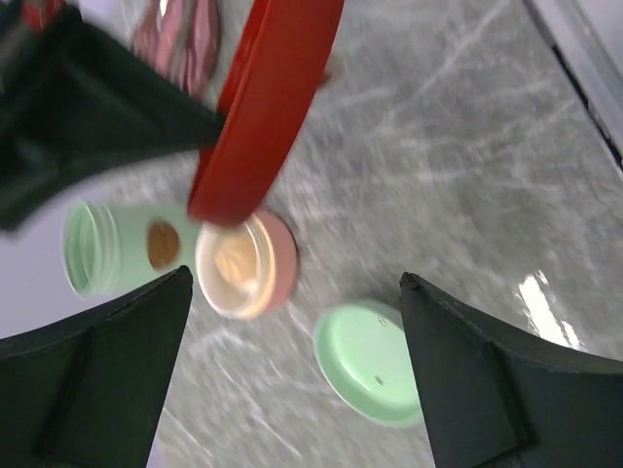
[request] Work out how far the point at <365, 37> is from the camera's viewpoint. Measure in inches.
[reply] 13.9 in
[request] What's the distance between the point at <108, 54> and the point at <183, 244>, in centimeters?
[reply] 29.6 cm
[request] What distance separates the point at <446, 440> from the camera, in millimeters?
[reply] 101 mm
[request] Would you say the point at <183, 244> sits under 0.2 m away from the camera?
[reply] No
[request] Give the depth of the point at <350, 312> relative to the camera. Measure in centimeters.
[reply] 33.4 cm
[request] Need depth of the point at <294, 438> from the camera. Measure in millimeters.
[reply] 425 mm
